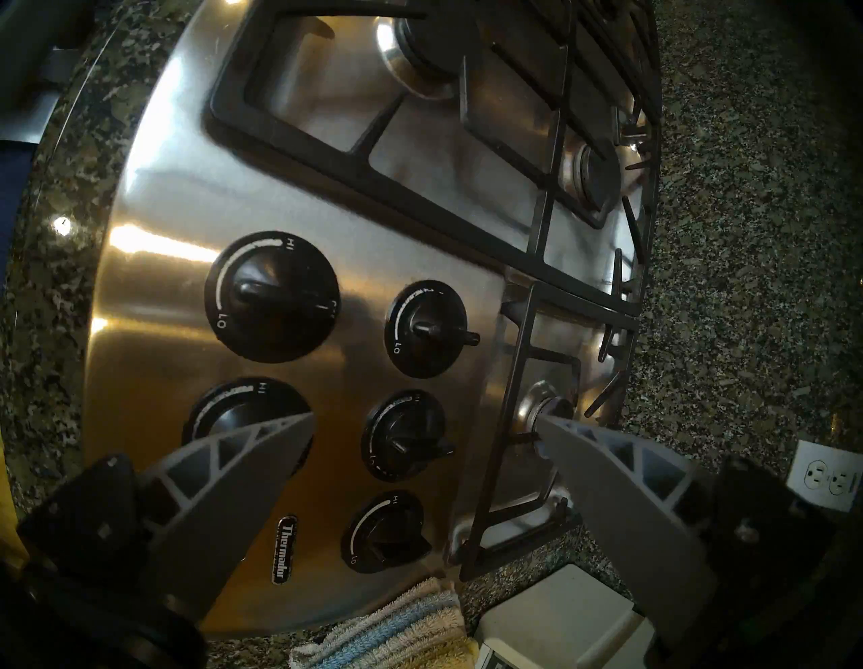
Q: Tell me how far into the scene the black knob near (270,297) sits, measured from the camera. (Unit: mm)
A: 142 mm
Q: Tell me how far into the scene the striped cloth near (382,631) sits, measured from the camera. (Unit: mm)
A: 212 mm
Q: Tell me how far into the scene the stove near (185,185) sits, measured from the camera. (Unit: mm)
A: 136 mm
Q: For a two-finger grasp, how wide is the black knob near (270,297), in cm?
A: 6.7 cm
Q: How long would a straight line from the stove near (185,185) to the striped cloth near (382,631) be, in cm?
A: 31.3 cm
